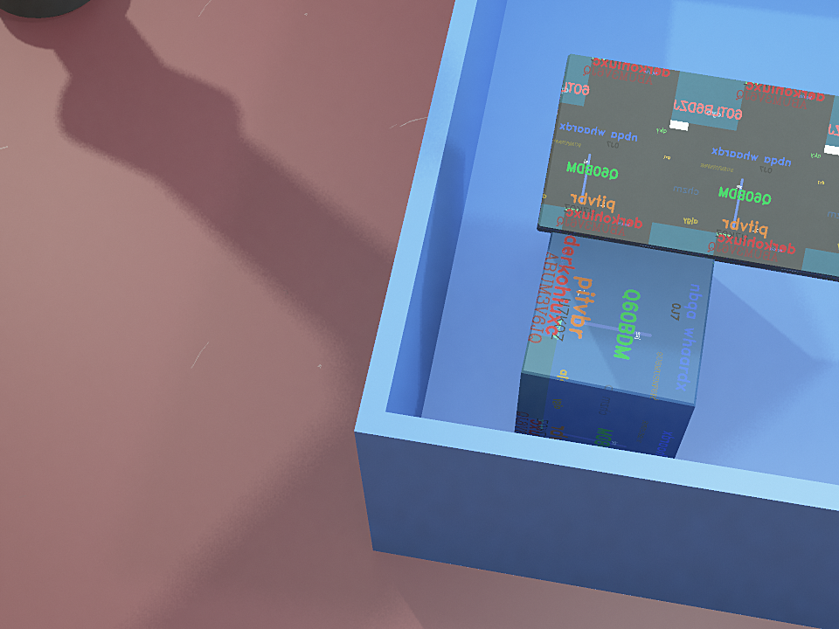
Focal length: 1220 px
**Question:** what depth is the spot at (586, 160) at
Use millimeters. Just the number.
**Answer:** 429

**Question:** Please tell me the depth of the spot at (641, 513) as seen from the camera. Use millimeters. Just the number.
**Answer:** 429

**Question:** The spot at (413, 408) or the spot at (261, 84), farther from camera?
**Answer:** spot at (261, 84)

